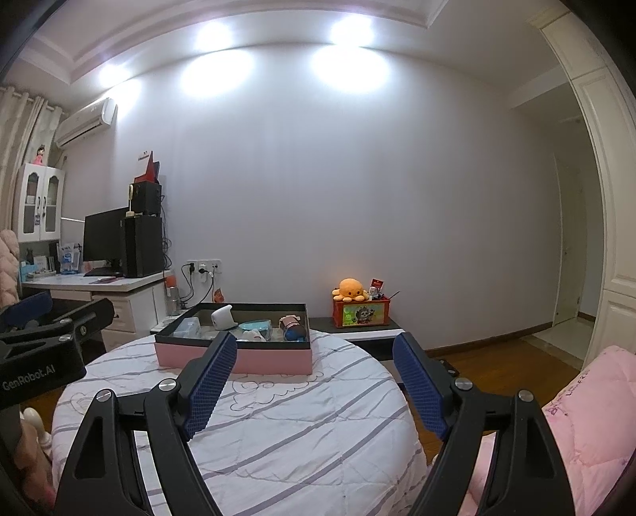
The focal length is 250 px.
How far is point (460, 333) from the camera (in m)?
1.72
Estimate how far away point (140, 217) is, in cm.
114.3
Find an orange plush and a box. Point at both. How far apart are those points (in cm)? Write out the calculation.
Orange plush: pixel (349, 291), depth ~ 139.3 cm
Box: pixel (349, 314), depth ~ 140.0 cm
Offset in the image plane ~ 13.7 cm
Depth offset = 140.0 - 139.3 = 0.7 cm
Total distance = sqrt(offset in the image plane**2 + depth offset**2) = sqrt(13.7**2 + 0.7**2) = 13.7 cm
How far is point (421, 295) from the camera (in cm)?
165.1
